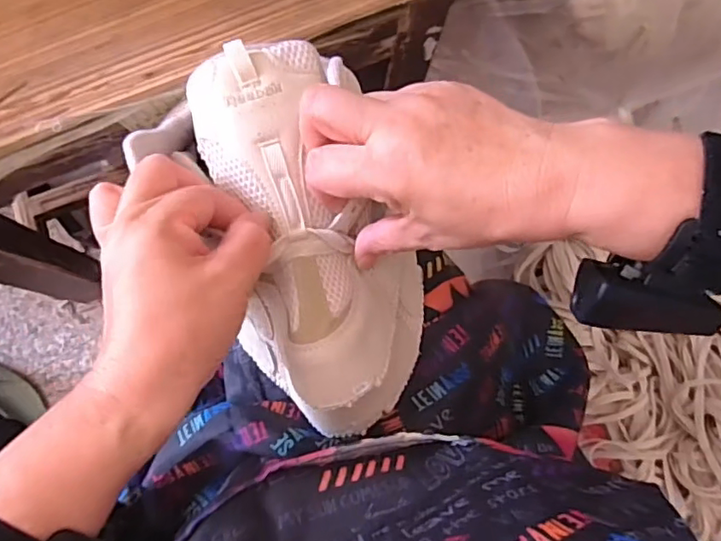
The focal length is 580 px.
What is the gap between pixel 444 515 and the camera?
260 millimetres

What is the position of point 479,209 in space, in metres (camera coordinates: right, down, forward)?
(0.054, -0.028, 0.261)

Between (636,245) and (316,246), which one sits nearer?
(636,245)

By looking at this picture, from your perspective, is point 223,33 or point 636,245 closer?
point 636,245

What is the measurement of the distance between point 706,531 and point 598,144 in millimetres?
592

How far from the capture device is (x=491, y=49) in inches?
21.97

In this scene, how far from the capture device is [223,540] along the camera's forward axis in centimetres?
24.2

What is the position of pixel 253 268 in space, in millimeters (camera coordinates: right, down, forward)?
(-53, -1, 285)

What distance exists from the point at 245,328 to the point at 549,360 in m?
0.237

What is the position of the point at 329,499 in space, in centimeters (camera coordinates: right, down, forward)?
(-1.4, 10.8, 27.0)

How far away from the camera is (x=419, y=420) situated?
0.343 m

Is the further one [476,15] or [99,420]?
[476,15]

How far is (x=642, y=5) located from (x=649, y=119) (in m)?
0.237

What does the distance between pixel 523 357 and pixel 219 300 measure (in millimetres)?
265

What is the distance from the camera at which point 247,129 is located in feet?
1.008

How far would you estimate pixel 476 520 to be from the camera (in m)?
0.244

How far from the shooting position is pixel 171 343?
24.4cm

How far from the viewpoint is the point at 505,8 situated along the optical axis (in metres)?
0.537

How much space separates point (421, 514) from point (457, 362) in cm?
11.2

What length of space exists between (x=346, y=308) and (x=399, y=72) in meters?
0.244

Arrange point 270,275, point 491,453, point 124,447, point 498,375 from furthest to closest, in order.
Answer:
point 498,375 → point 270,275 → point 491,453 → point 124,447

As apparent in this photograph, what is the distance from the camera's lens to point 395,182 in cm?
26.6

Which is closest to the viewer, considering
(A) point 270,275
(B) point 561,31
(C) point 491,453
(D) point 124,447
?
(D) point 124,447
